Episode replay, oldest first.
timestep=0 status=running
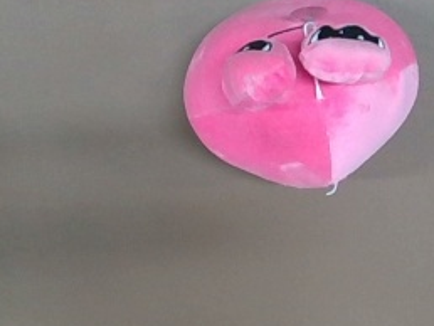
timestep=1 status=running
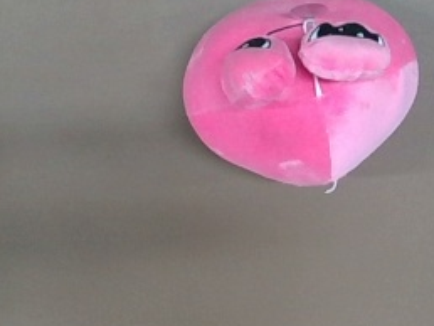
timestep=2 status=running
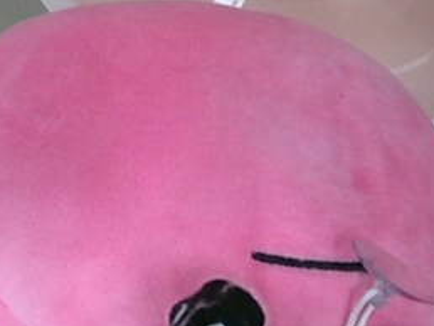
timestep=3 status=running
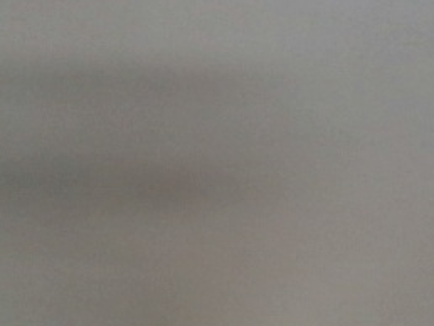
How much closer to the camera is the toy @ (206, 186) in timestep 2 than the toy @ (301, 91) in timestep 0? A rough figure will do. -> 10 inches
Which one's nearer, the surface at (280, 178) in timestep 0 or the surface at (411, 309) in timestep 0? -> the surface at (280, 178) in timestep 0
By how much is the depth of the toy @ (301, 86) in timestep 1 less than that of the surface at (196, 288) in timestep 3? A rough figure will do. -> 9 inches
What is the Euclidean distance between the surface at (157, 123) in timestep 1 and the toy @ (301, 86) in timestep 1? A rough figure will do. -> ~8 inches
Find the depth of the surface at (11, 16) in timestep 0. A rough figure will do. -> ~24 inches
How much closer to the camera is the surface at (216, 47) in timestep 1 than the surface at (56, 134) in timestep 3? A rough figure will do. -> 6 inches
